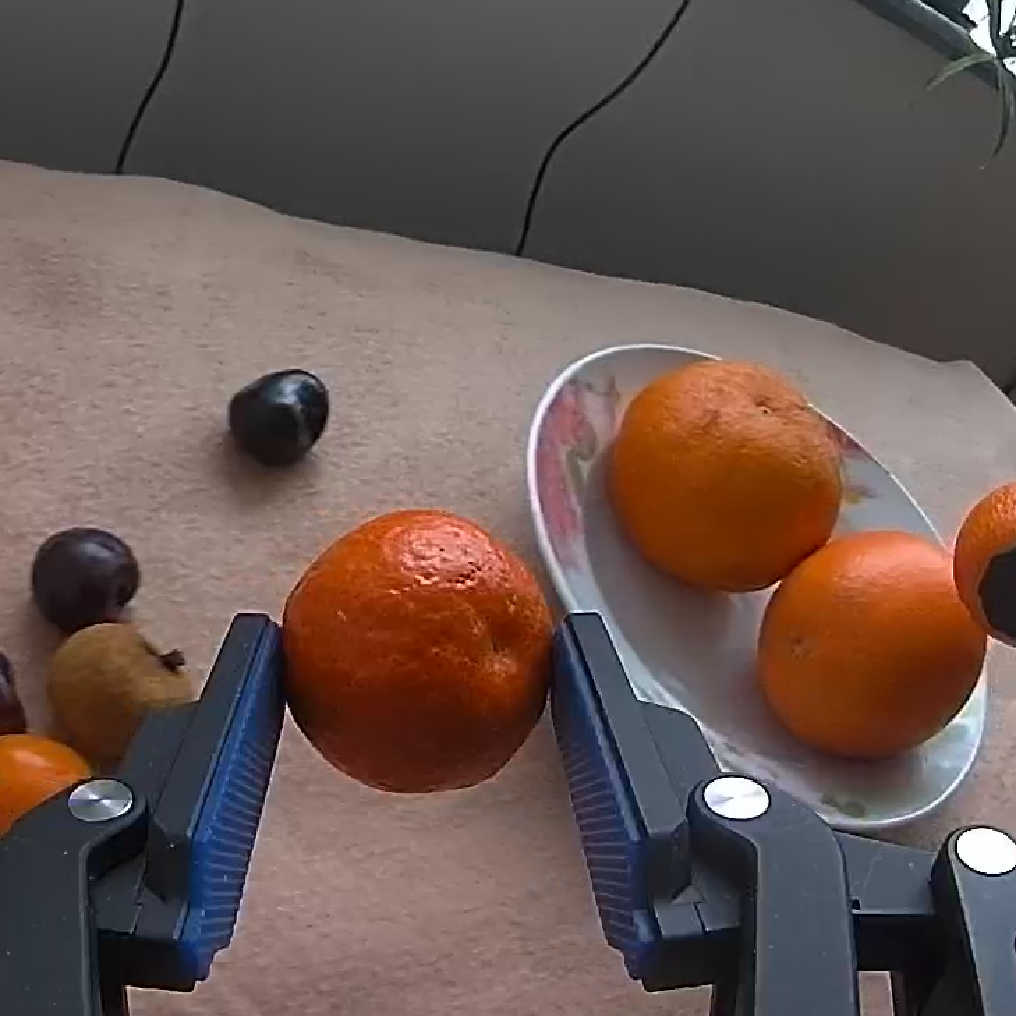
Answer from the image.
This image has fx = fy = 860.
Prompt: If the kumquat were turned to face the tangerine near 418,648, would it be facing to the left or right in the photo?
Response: right

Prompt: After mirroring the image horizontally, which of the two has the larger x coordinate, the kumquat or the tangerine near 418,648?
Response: the kumquat

